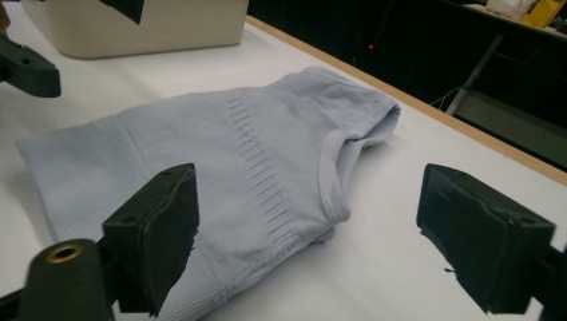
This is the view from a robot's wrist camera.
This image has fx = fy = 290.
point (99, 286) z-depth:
5.1 cm
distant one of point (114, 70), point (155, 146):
point (114, 70)
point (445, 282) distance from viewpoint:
19.4 cm
